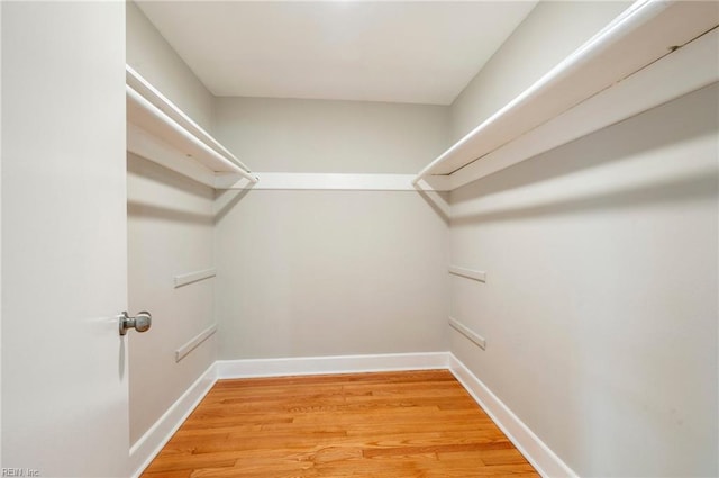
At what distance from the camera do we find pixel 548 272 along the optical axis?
128 centimetres

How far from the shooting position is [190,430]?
1.61 m

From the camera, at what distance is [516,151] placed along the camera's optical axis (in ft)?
4.83

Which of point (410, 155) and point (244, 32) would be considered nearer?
point (244, 32)

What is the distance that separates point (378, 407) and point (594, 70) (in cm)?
196

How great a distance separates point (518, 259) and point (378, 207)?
116cm

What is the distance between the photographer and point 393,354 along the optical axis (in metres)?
2.33

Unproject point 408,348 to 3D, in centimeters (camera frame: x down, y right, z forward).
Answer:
(92, 41, 235)

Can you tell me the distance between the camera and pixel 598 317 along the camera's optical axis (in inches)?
40.9

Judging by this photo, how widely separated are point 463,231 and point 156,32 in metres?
2.29

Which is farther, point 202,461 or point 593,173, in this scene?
point 202,461

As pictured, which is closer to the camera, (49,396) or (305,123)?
(49,396)

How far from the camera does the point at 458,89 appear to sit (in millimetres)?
2168

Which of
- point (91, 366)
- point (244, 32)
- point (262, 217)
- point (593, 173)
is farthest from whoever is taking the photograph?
point (262, 217)

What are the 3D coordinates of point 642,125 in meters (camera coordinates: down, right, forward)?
(-0.37, 0.91, 0.89)

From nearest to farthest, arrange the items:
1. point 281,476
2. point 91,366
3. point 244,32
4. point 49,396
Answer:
point 49,396 → point 91,366 → point 281,476 → point 244,32

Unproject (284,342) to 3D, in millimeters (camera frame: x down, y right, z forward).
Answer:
(846, -612, 2271)

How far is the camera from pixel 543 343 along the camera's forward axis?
4.31 ft

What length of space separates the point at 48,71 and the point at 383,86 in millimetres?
1981

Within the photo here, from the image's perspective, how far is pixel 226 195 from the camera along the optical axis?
7.31ft

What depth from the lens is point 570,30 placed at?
3.91ft

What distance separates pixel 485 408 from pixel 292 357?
1.45 metres

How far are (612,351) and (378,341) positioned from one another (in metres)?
1.60
